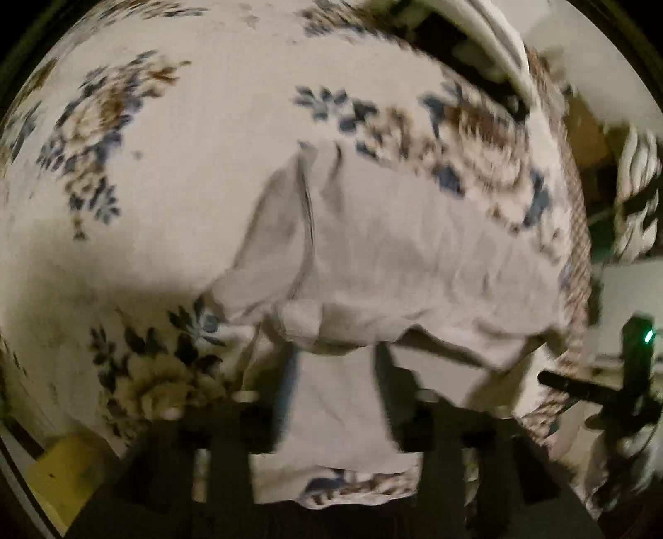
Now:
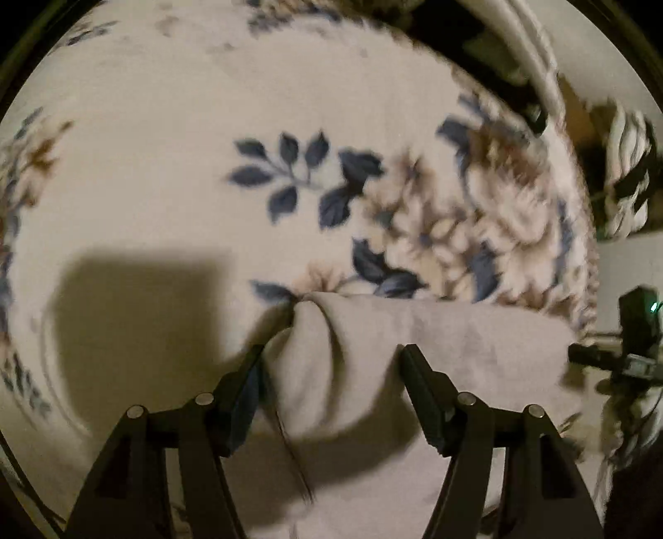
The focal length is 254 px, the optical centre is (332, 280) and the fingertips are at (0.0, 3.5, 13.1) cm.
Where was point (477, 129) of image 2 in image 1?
[454, 104]
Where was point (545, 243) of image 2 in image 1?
[515, 191]
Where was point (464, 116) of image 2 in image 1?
[442, 94]
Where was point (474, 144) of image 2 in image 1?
[447, 110]
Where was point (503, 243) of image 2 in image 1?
[467, 171]
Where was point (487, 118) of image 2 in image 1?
[466, 100]
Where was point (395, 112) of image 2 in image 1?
[391, 86]
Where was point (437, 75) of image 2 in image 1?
[426, 68]
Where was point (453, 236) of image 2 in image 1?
[424, 156]
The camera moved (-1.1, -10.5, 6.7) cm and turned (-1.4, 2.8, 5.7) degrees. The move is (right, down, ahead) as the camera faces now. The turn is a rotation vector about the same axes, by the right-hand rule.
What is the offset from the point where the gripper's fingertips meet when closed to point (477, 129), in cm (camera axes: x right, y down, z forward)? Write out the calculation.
Match in image 1: (454, 104)
Lens distortion: noticeable, but triangulation still works here
Corrected for the turn = (454, 104) rotated by (1.4, -2.8, -5.7) degrees = (423, 88)
Shift in x = 423 - 477 = -54 px
Pixels from centre = 423 - 332 = 91 px
Depth = (focal length * move right - pixels from centre * move ahead) / shift = (254 * (-1.1) - 91 * 6.7) / (-54) = (-279.4 - 609.7) / (-54) = -889.1 / (-54) = 16.5 cm
Right of the camera ≈ 12.6 cm
Down from the camera ≈ -13.0 cm
Offset = (right, down, depth) - fingertips = (12.6, -13.0, 16.5) - (0.0, 3.5, 13.1) = (12.6, -16.5, 3.4) cm
Between the fingers? no
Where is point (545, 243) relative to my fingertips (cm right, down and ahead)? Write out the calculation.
Match in image 1: (515, 191)
Lens distortion: too large to triangulate
Depth by eye ≈ 18.5 cm
Right of the camera ≈ 21.2 cm
Down from the camera ≈ -3.7 cm
Offset = (right, down, depth) - fingertips = (21.2, -3.7, 18.5) - (0.0, 3.5, 13.1) = (21.2, -7.2, 5.4) cm
Between the fingers? no
